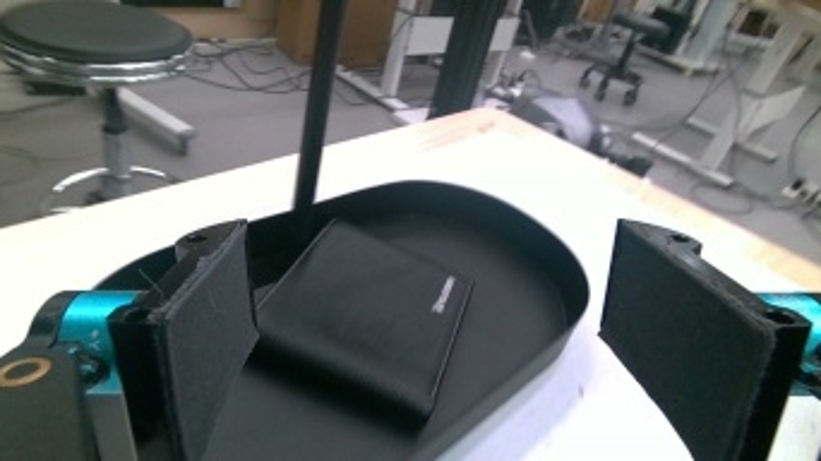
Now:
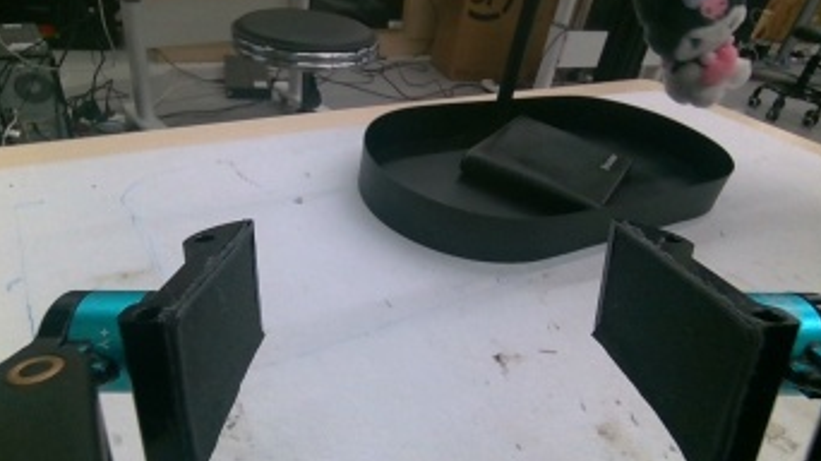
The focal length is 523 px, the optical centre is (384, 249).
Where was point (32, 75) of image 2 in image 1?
out of view
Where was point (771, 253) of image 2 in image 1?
[634, 410]
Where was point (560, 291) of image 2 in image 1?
out of view
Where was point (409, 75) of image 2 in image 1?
[251, 61]
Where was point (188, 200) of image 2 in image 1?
out of view
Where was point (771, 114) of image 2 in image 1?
[599, 93]
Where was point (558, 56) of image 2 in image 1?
[405, 43]
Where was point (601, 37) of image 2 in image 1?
[446, 23]
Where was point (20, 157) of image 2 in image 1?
out of view
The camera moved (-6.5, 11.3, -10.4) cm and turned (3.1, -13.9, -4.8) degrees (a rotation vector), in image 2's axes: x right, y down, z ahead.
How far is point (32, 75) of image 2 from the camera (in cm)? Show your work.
Match in image 1: out of view, so can't triangulate
Depth ~ 130.8 cm
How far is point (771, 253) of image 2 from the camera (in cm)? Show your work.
Match in image 1: (634, 410)
Lens distortion: small
Without the rotation = (634, 410) rotated by (-3.1, 13.9, 4.8) degrees = (803, 502)
Parallax in y = 502 - 253 = 249 px
Pixels from centre = 502 - 249 = 253 px
Depth = (focal length * move down - pixels from centre * move ahead) / parallax = (523 * 11.3 - 253 * (-10.4)) / 249 = (5909.9 - (-2631.2)) / 249 = 8541.1 / 249 = 34.3 cm
